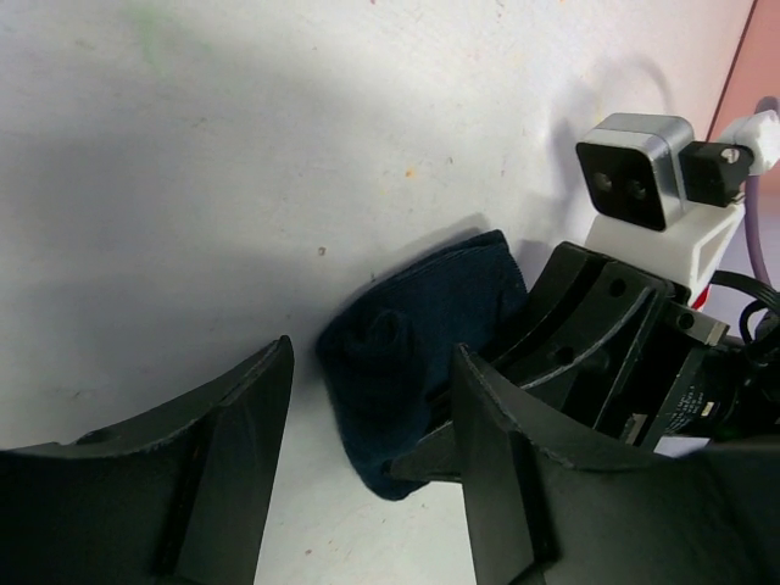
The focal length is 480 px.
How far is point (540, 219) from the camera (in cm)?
24.0
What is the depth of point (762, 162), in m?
0.178
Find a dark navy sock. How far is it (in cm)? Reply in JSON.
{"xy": [385, 350], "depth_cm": 16.2}
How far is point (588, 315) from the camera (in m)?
0.186
